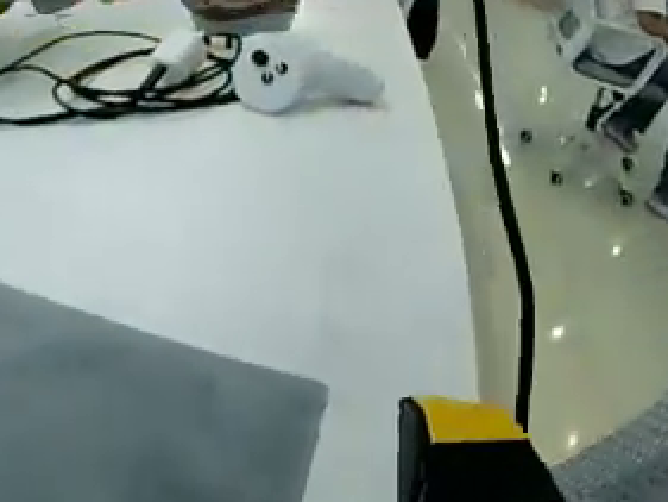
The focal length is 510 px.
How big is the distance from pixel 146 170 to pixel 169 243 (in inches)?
3.35

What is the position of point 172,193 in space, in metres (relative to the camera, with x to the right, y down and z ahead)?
(-0.104, -0.036, 0.313)

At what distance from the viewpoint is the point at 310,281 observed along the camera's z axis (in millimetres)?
268

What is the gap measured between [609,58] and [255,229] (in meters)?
1.797

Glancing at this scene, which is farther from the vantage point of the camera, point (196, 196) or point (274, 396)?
point (196, 196)

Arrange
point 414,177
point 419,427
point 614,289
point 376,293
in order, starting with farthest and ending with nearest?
1. point 614,289
2. point 414,177
3. point 376,293
4. point 419,427

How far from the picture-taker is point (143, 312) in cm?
23.4

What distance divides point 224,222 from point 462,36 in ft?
11.453

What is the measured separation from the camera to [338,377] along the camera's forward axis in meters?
0.224

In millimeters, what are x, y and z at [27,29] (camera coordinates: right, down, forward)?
(-428, -311, 568)

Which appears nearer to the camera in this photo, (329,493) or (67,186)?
(329,493)

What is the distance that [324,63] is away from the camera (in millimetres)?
414

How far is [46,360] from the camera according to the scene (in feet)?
0.654

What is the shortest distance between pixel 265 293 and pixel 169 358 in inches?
2.44

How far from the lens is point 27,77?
1.428 ft

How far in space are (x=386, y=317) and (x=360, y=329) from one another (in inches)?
0.66

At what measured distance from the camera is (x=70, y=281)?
239 mm

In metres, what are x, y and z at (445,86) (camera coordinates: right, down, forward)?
(0.623, -0.836, 2.545)

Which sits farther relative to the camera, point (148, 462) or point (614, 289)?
point (614, 289)

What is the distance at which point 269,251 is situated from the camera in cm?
28.3

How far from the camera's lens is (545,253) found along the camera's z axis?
1.575 m

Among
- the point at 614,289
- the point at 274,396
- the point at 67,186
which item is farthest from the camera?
the point at 614,289

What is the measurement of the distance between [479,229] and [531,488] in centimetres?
163.6
